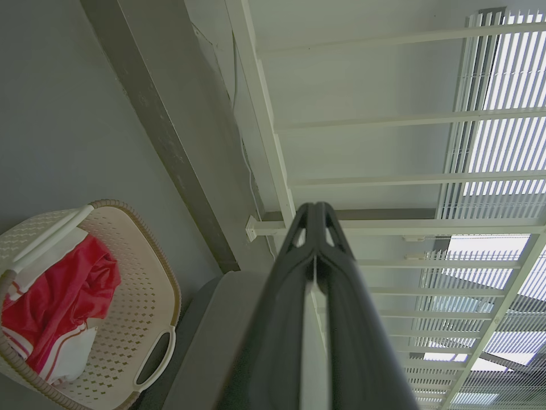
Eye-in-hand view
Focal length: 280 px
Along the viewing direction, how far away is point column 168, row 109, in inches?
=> 25.5 inches
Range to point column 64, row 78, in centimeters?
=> 50.4 centimeters
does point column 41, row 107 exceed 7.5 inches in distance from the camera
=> Yes
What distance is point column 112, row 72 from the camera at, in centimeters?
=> 59.7 centimeters
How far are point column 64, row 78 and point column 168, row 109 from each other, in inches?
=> 7.6 inches
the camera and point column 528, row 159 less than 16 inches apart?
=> No
